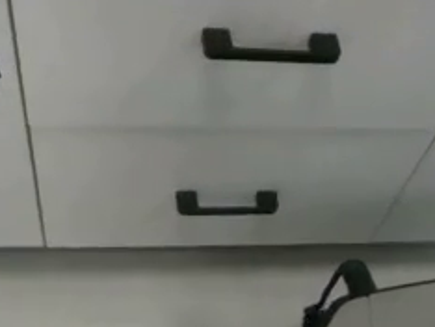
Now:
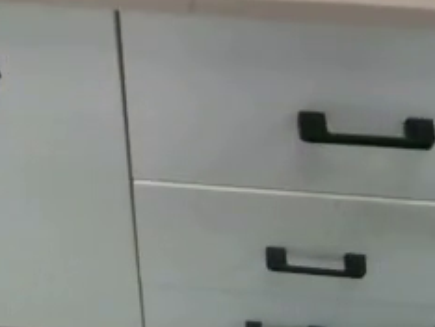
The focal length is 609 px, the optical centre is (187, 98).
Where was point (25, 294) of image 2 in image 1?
out of view
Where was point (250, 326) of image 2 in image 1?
[183, 194]
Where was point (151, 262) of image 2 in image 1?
[40, 72]
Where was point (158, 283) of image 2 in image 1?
[54, 118]
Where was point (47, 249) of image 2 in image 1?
out of view
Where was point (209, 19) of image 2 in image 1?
out of view
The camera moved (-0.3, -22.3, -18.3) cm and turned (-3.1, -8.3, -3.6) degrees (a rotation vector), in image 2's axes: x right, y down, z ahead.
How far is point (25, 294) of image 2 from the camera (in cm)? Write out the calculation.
Match in image 1: out of view, so can't triangulate
Depth by eye ≈ 73.2 cm
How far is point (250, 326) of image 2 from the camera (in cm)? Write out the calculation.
Match in image 1: (183, 194)
Lens distortion: small
Without the rotation = (183, 194) rotated by (3.1, 8.3, 3.6) degrees = (266, 163)
Disparity in y = 163 − 326 = -163 px
Pixels from centre = 163 − 98 = 65 px
Depth = (focal length × move down − pixels from centre × move ahead) / disparity = (609 × (-22.3) − 65 × (-18.3)) / (-163) = (-13580.7 − (-1189.5)) / (-163) = -12391.2 / (-163) = 76.0 cm
